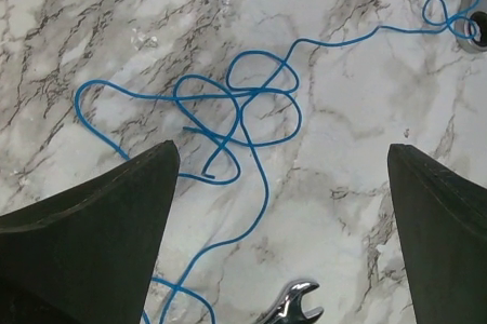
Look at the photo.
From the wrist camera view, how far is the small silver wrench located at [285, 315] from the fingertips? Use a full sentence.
Right now, the small silver wrench located at [285, 315] is 0.157 metres from the gripper tips.

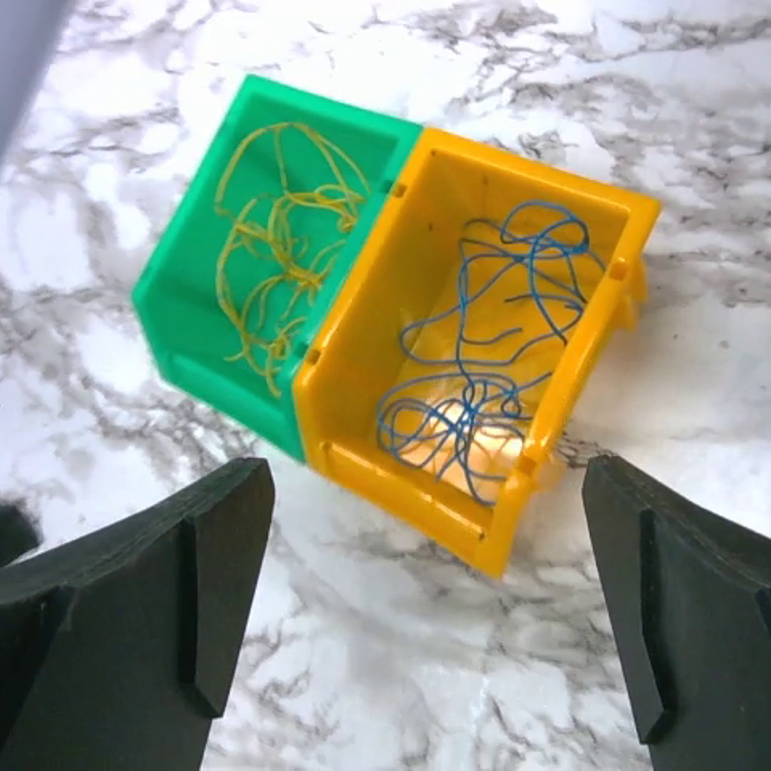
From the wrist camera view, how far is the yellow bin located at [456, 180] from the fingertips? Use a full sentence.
Right now, the yellow bin located at [456, 180] is 0.208 metres from the gripper tips.

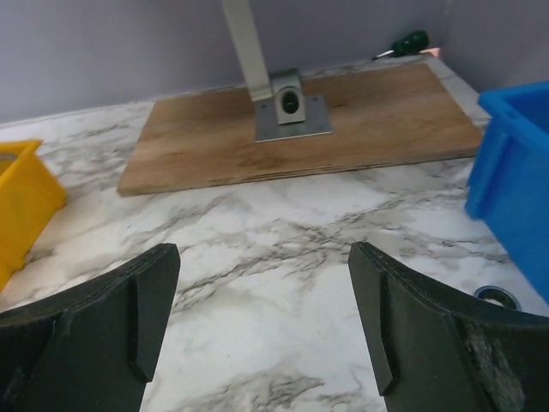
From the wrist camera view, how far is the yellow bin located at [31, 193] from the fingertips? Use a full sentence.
Right now, the yellow bin located at [31, 193] is 0.348 metres from the gripper tips.

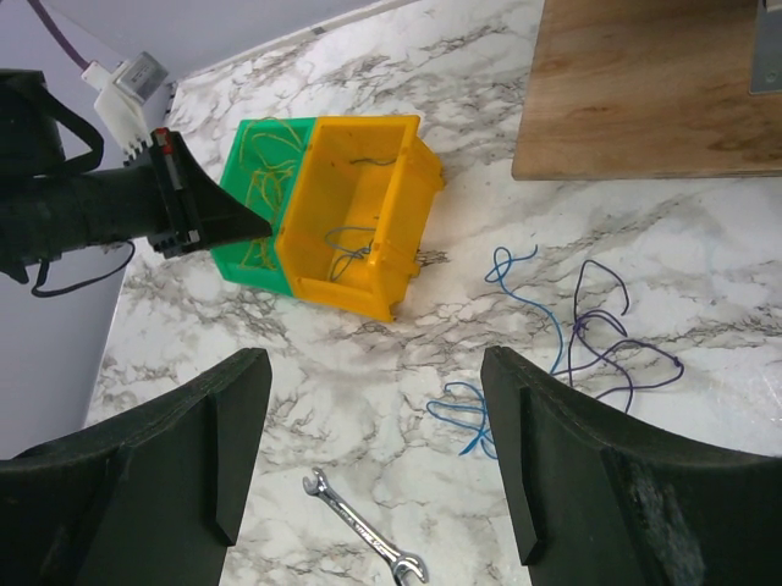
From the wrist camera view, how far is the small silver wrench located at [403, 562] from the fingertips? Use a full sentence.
Right now, the small silver wrench located at [403, 562] is 0.327 metres from the gripper tips.

